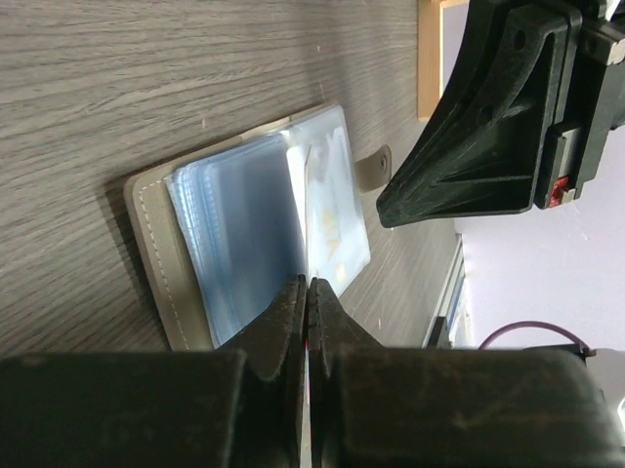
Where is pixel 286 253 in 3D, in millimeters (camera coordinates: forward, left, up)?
(178, 11, -8)

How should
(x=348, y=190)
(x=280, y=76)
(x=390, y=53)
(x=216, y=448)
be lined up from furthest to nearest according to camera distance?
(x=390, y=53) → (x=348, y=190) → (x=280, y=76) → (x=216, y=448)

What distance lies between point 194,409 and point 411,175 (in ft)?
0.669

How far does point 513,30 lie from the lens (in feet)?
0.565

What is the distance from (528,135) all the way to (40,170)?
196 mm

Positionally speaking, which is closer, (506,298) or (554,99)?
(554,99)

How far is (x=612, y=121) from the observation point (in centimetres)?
19.5

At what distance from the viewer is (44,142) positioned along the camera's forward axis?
0.101 metres

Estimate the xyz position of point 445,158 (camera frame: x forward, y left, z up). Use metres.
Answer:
(0.207, -0.065, 0.037)

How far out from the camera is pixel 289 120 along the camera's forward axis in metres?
0.196

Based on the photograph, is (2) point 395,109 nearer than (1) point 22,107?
No

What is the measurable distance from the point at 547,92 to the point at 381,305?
0.190m

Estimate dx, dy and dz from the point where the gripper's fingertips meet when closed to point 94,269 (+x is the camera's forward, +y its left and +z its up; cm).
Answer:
(-3.8, 5.6, 0.9)

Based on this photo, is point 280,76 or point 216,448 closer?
point 216,448

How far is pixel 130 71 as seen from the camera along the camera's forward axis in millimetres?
123

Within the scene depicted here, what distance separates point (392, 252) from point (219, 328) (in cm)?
22.8

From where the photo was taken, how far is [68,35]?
0.351ft

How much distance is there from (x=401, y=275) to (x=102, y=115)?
0.296 metres

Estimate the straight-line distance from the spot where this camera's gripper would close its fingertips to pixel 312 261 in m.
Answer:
0.054

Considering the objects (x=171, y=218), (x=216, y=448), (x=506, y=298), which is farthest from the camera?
(x=506, y=298)

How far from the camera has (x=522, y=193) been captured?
8.69 inches

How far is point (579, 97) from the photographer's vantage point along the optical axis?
18.3 cm

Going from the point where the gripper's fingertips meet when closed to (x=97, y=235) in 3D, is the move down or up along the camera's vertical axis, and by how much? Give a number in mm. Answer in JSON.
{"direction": "up", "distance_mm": 18}

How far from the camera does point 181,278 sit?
0.429ft

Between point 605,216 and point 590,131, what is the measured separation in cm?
48.1

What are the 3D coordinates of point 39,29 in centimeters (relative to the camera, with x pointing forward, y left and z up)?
(10.0, 6.5, 4.9)

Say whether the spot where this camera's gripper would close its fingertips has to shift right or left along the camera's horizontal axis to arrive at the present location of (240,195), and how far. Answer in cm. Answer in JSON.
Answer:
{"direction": "left", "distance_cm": 2.2}
